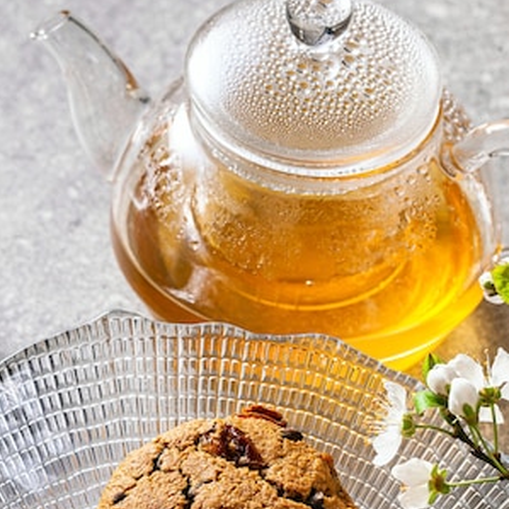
Query: How wide does the teapot spout measure in inches?
Result: Roughly 0.9 inches.
Query: please estimate depth for the teapot spout
Answer in inches.
Result: Roughly 30.6 inches.
